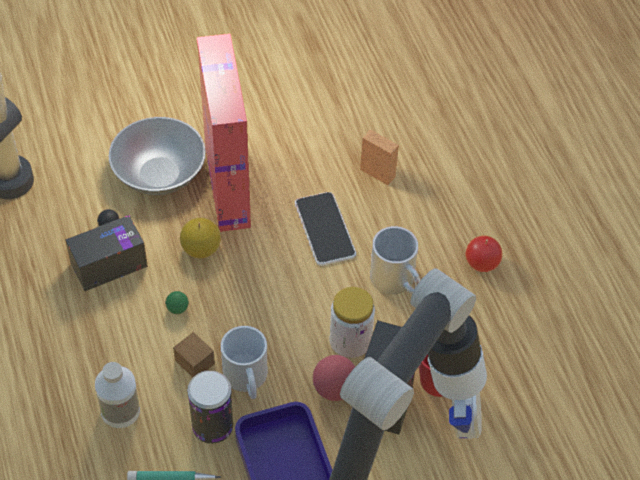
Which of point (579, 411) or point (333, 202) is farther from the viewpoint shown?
point (333, 202)

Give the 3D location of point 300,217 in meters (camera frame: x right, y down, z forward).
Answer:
(-0.035, -0.040, 2.324)

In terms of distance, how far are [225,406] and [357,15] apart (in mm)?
993

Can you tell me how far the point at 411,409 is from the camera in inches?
82.91

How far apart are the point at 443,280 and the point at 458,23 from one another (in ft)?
3.50

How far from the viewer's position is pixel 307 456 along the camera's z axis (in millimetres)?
2048

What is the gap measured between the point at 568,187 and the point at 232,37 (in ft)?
2.40

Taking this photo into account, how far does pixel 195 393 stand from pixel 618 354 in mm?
718

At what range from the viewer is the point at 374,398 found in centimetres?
149.9

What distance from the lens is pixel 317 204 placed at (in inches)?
92.17

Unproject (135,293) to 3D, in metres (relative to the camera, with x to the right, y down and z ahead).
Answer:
(-0.316, 0.092, 2.228)

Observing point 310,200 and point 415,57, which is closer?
point 310,200

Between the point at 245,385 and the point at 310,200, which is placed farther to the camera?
the point at 310,200

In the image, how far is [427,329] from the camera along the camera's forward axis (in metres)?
1.62

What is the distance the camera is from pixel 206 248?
223.3 centimetres

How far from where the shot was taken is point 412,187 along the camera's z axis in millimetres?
2380

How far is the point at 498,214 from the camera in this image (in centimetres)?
234.7
